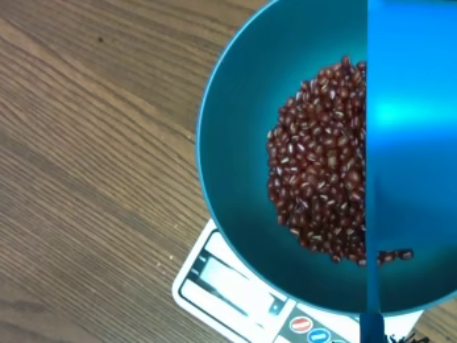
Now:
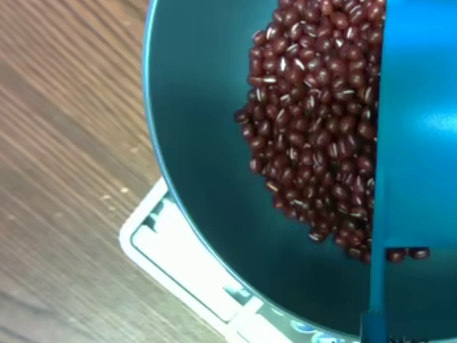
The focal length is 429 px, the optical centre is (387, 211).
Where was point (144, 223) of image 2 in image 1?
[187, 277]
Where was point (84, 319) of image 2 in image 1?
out of view
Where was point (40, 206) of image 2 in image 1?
[112, 279]
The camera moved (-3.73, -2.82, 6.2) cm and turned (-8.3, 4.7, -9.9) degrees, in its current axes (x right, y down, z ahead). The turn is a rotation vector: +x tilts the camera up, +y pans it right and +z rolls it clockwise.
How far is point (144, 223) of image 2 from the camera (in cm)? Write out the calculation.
In image 1: (187, 277)
Lens distortion: small
Without the rotation = (187, 277) rotated by (8.3, -4.7, 9.9) degrees = (140, 176)
Shift in y = 176 − 223 = -47 px
Pixels from centre = 176 − 211 = -35 px
Depth = (focal length × move down − pixels from centre × move ahead) / shift = (429 × (-2.82) − (-35) × 6.2) / (-47) = (-1209.78 − (-217)) / (-47) = -992.78 / (-47) = 21.1 cm
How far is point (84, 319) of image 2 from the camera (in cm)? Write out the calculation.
In image 1: out of view, so can't triangulate
Depth by eye ≈ 23.7 cm
